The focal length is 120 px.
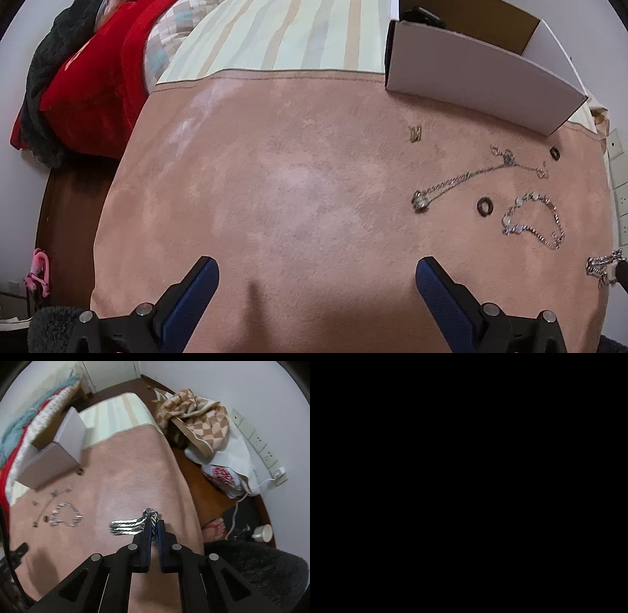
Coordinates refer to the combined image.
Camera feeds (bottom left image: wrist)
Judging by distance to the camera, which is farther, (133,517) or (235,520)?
(235,520)

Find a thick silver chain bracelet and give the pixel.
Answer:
(128, 525)

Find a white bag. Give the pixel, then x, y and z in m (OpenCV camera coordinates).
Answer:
(228, 475), at (0.306, -0.070, 0.417)

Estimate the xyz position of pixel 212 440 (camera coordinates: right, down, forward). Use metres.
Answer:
(0.255, -0.230, 0.443)

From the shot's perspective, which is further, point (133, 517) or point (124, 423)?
point (124, 423)

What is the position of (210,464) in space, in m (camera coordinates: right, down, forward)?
(0.268, -0.135, 0.513)

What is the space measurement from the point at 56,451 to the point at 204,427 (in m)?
0.606

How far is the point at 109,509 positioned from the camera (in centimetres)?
15.0

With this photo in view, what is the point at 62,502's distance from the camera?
163 mm

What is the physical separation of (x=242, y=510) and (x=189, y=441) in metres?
0.472

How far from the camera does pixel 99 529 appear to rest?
5.59 inches

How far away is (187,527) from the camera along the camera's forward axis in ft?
0.472

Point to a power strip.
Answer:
(256,442)

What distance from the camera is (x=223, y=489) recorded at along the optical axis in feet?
1.704

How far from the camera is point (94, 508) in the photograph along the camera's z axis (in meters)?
0.153

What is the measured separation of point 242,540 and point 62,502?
2.324 feet

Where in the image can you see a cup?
(263, 533)

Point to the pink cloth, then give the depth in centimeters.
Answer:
(126, 481), 16.1 centimeters

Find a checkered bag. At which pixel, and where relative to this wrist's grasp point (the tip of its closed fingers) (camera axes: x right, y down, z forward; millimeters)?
(196, 421), offset (225, -422, 404)

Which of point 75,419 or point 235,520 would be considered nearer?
point 75,419

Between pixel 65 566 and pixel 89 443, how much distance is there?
0.231 meters

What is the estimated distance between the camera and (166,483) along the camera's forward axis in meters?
0.155

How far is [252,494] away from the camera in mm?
405
